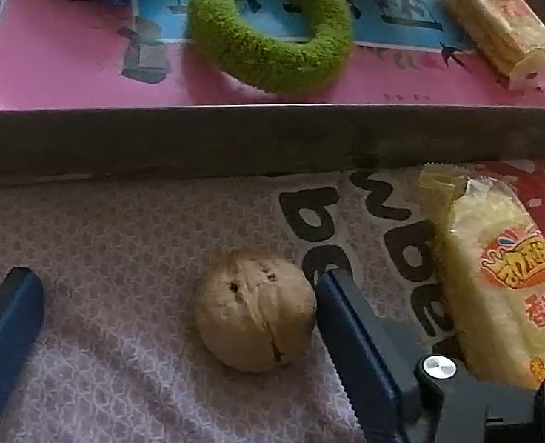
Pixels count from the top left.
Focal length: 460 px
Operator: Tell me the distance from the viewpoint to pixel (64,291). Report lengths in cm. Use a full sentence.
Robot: Pixel (64,291) is at a depth of 11.8cm.
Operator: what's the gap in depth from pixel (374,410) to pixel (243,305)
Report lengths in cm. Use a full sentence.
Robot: The difference in camera distance, pixel (243,305) minus pixel (374,410), is 2.6cm.
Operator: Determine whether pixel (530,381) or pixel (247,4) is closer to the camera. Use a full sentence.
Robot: Comparing how far pixel (530,381) and pixel (247,4) are from the camera, the nearer is pixel (530,381).
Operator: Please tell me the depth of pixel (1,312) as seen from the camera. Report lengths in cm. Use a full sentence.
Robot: The distance between the lens and pixel (1,312) is 8.7cm.
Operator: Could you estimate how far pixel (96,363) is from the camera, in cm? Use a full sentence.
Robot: Pixel (96,363) appears at a camera distance of 11.1cm.
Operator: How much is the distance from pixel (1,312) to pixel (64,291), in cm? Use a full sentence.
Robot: The distance from pixel (1,312) to pixel (64,291) is 3.1cm.
